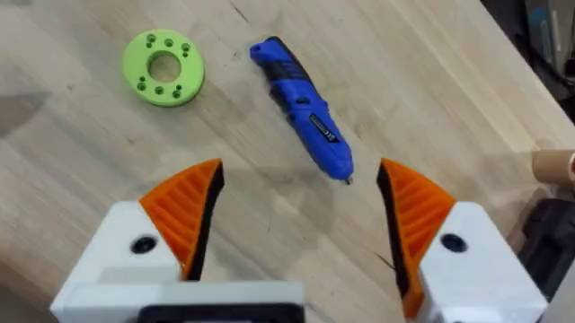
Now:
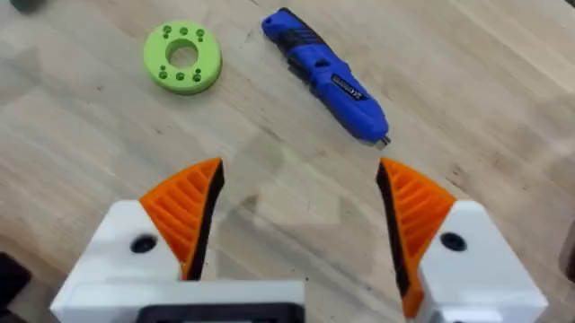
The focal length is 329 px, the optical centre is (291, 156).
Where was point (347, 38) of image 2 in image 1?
[330, 71]
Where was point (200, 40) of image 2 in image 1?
[185, 55]
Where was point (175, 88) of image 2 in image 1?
[153, 101]
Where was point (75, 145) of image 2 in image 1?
[39, 145]
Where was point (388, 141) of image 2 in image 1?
[351, 181]
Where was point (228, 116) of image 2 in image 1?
[203, 134]
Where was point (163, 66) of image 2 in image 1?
[142, 77]
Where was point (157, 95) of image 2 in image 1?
[132, 104]
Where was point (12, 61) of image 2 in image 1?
out of view
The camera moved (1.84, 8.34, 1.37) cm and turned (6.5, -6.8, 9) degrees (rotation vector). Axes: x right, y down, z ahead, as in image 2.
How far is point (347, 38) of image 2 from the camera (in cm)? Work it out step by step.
Same point in image 1: (330, 71)
Lens distortion: small
Corrected for the turn = (330, 71) rotated by (-6.5, 6.8, -9) degrees = (358, 100)
Disparity in y = 100 − 38 = 62 px
Pixels from centre = 100 − 156 = -56 px
Depth = (focal length × move down − pixels from centre × move ahead) / disparity = (329 × 8.34 − (-56) × 1.37) / 62 = (2743.86 − (-76.72)) / 62 = 2820.58 / 62 = 45.5 cm
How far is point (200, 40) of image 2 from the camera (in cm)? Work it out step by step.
Same point in image 1: (185, 55)
Lens distortion: small
Corrected for the turn = (185, 55) rotated by (-6.5, 6.8, -9) degrees = (218, 111)
Disparity in y = 111 − 40 = 71 px
Pixels from centre = 111 − 156 = -45 px
Depth = (focal length × move down − pixels from centre × move ahead) / disparity = (329 × 8.34 − (-45) × 1.37) / 71 = (2743.86 − (-61.65)) / 71 = 2805.51 / 71 = 39.5 cm
